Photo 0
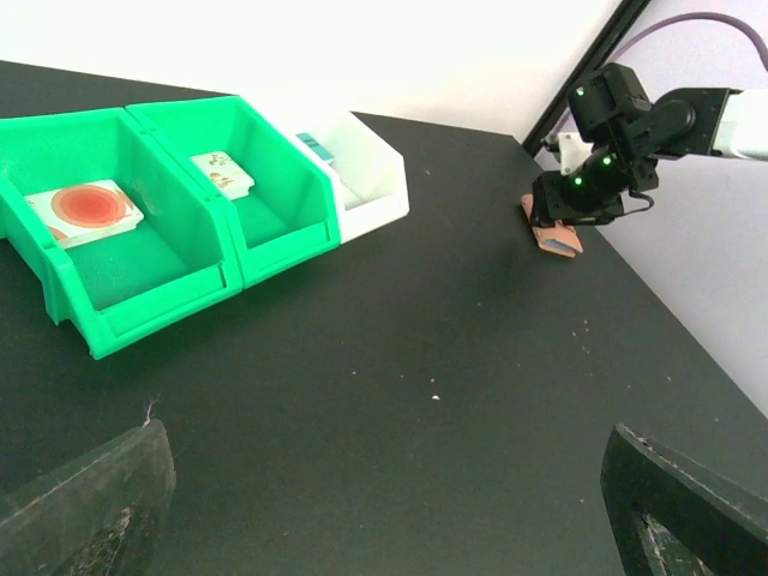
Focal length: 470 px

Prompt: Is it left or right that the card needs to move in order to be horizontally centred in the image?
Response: right

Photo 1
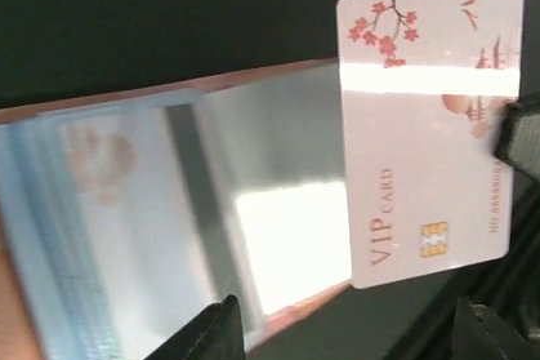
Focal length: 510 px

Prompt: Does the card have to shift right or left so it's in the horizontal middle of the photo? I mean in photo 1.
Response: left

